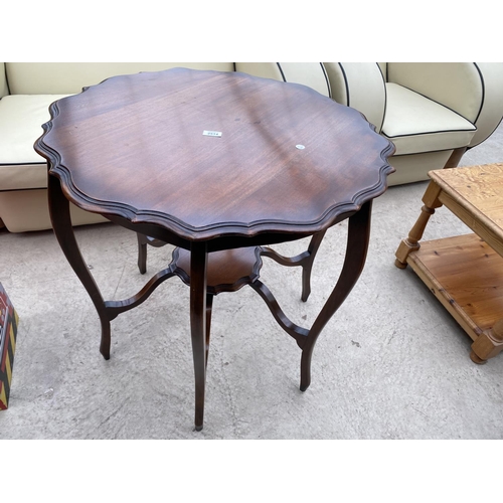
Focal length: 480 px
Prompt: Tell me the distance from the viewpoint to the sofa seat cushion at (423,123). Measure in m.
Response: 2.231m.

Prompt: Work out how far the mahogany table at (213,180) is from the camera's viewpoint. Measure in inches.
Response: 48.5in.

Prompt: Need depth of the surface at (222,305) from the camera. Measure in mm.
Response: 1889mm.

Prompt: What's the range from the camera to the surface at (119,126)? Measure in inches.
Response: 53.2in.

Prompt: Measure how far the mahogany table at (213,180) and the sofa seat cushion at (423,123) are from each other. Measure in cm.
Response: 139.9cm.

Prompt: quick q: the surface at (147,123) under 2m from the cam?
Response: Yes.

